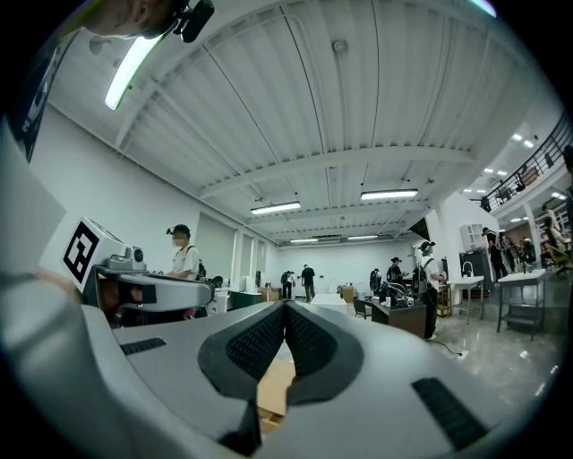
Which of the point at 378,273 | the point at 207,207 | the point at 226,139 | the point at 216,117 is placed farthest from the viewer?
the point at 378,273

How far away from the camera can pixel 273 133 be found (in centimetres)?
154.9

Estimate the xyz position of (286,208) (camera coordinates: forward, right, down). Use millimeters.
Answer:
(2860, 28, -515)

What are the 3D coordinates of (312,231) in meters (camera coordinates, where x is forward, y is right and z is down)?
(4.779, 0.980, -0.024)

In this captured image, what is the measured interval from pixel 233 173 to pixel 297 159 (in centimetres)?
120.9

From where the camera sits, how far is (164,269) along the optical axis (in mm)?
1973

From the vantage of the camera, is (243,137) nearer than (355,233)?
Yes

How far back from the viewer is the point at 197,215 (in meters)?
2.826

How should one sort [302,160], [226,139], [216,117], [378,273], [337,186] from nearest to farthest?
[216,117]
[226,139]
[302,160]
[337,186]
[378,273]

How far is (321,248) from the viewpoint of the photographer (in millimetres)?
5164

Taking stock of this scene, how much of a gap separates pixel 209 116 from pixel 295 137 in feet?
3.753

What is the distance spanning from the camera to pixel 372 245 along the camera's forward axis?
15.230 feet

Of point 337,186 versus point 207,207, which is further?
point 207,207

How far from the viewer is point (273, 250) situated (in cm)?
511.4

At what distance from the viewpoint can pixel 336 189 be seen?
272.4 cm

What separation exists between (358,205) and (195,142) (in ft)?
12.434

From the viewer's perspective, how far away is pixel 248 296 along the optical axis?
10.457 feet

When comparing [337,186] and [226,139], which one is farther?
[337,186]

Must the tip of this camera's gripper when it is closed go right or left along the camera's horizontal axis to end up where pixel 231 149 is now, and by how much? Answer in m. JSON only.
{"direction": "left", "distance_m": 0.797}

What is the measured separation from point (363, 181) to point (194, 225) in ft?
12.294

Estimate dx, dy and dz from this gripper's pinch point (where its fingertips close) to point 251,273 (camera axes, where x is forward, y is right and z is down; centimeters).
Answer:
(441.6, -116.4, 139.3)

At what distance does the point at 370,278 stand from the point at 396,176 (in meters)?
3.844

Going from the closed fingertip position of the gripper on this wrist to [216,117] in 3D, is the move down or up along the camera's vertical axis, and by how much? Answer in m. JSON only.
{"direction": "up", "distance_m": 1.464}

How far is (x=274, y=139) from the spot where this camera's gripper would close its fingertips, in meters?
2.043

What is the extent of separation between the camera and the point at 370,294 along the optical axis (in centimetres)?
463.0

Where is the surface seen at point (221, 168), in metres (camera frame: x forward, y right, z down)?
(2.145, -1.125, -1.147)

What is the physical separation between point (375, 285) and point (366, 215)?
272.0 cm
